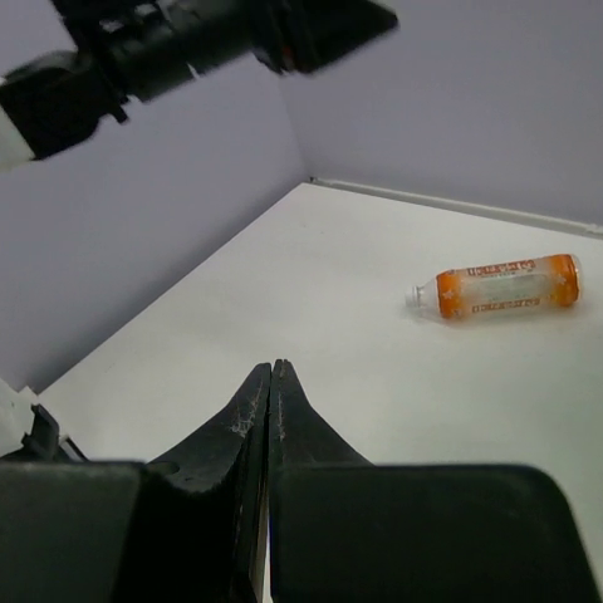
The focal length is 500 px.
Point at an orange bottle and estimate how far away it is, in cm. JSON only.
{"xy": [504, 288], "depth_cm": 64.3}
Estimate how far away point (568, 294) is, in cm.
62.4
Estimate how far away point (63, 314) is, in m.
0.869
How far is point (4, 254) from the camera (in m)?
0.771
